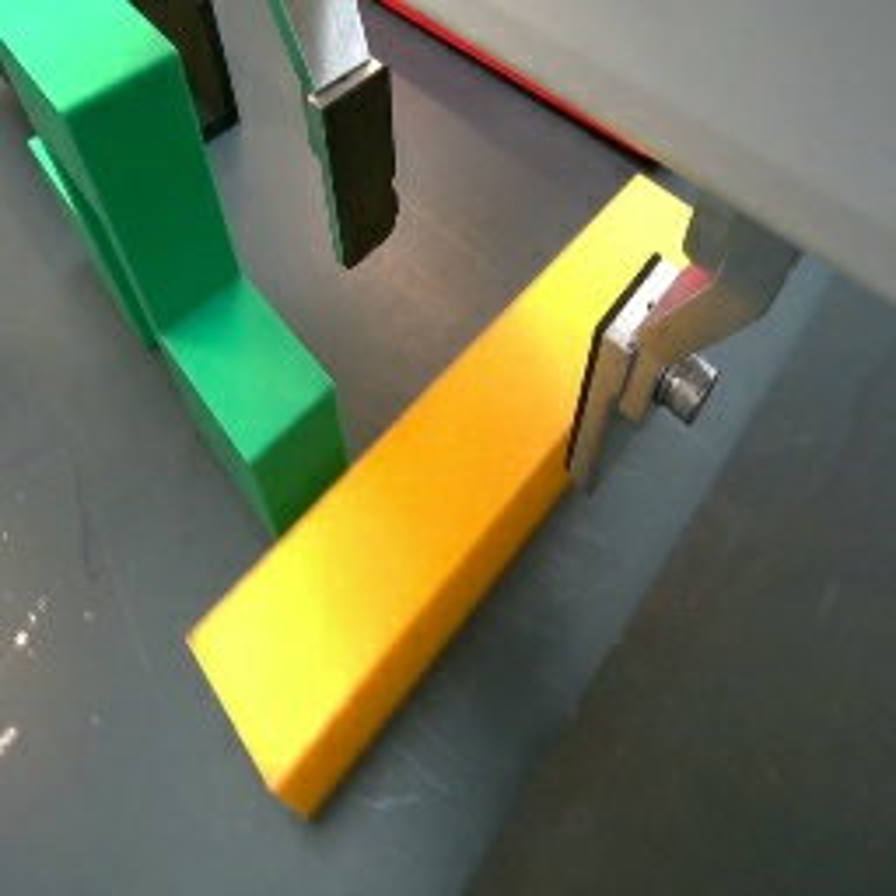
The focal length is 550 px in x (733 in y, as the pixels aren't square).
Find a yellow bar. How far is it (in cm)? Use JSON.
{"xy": [320, 645], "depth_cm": 13.4}
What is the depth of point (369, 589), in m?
0.140
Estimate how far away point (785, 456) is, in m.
0.169
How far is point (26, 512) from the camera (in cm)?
19.3
